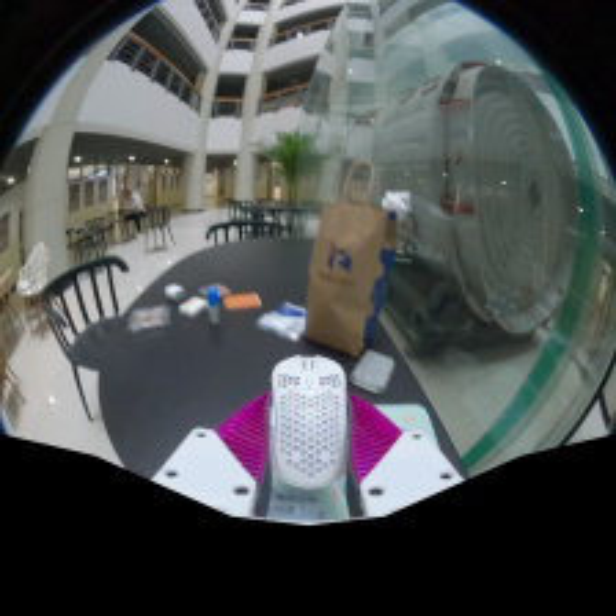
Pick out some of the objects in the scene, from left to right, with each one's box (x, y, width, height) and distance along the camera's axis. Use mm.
clear plastic packet: [129, 305, 41, 28], 501 mm
blue capped bottle: [206, 286, 14, 38], 510 mm
orange card: [223, 292, 38, 19], 642 mm
green potted plant: [253, 132, 74, 72], 3752 mm
clear plastic packet: [256, 302, 49, 39], 569 mm
brown paper bag: [305, 160, 91, 198], 391 mm
white plastic case: [349, 349, 47, 44], 414 mm

